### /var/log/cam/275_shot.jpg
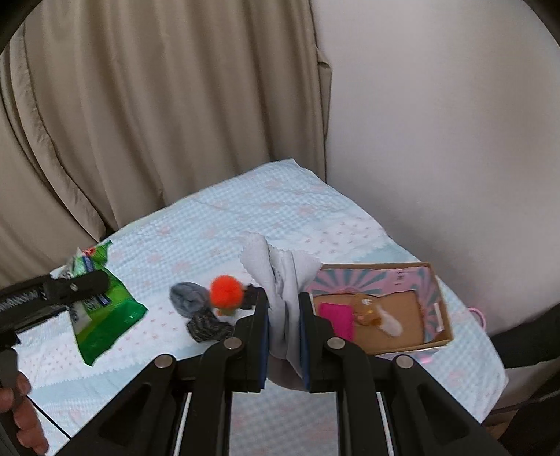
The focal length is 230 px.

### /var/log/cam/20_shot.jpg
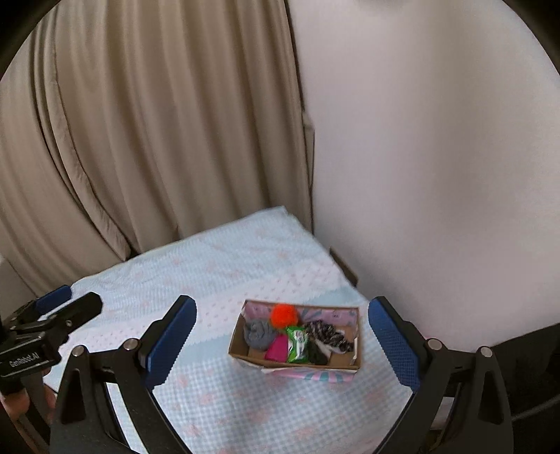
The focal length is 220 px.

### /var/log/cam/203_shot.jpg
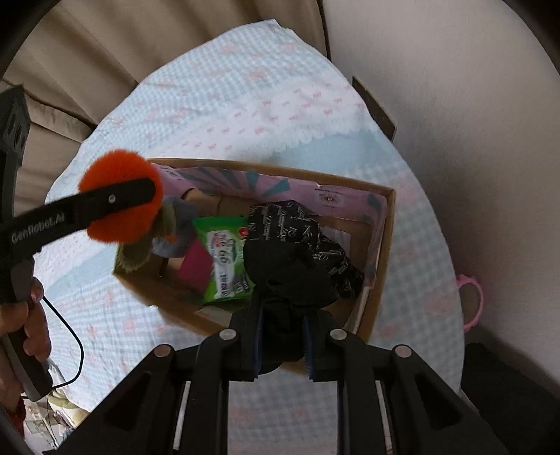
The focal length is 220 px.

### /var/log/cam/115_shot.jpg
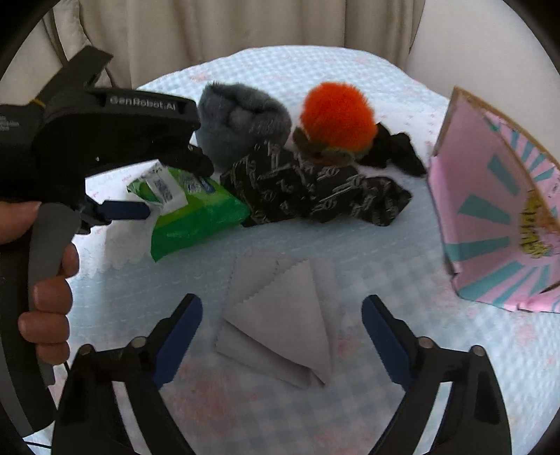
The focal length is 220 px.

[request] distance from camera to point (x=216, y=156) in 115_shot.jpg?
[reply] 164 millimeters
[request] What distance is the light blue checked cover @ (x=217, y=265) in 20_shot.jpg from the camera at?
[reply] 836 millimeters
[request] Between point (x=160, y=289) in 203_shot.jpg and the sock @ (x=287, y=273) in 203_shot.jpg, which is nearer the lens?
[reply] the sock @ (x=287, y=273) in 203_shot.jpg
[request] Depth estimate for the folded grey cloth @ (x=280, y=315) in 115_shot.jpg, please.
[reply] 120 millimeters
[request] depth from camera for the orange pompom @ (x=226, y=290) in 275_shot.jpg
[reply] 441 millimeters
